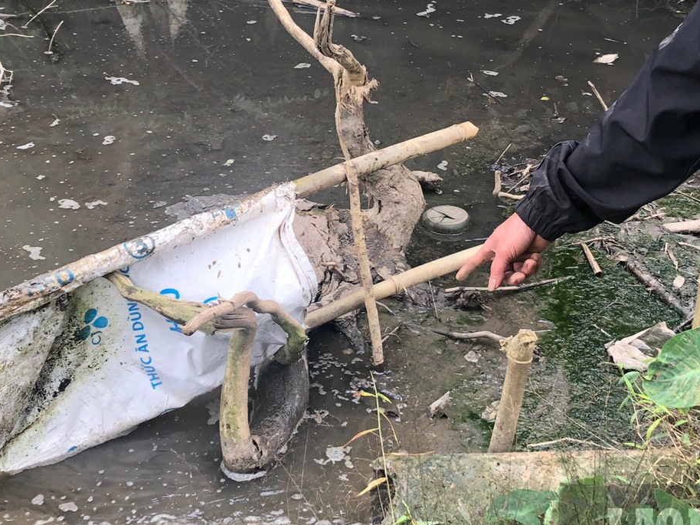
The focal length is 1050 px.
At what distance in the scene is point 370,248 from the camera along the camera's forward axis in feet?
12.7

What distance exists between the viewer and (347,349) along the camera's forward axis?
12.5 ft

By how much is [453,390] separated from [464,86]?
2461 millimetres

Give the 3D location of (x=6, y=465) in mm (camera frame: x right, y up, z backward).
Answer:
(-1010, -591, -3166)

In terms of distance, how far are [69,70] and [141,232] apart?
5.98 feet

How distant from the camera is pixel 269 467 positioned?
3.29 metres

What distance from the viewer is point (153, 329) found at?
3.16 meters

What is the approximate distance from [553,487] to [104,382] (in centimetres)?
138

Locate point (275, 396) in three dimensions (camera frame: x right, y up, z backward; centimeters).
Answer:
(-24, -43, -347)

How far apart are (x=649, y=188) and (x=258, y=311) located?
4.12 feet

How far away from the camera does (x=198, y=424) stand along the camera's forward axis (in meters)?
3.48

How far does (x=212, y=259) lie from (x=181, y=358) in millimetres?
340

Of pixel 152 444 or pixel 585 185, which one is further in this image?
pixel 152 444

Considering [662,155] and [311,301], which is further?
[311,301]

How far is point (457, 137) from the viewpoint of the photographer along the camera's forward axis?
354 centimetres

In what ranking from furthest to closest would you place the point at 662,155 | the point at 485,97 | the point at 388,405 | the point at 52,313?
the point at 485,97, the point at 388,405, the point at 52,313, the point at 662,155

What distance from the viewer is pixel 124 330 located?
3149 mm

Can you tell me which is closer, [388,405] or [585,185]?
[585,185]

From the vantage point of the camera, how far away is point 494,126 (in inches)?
207

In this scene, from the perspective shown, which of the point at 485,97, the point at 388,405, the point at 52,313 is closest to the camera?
the point at 52,313

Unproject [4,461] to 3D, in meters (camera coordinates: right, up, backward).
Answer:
(-1.01, -0.58, -3.16)

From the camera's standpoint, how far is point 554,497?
8.06 ft

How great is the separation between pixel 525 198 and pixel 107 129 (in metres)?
3.39
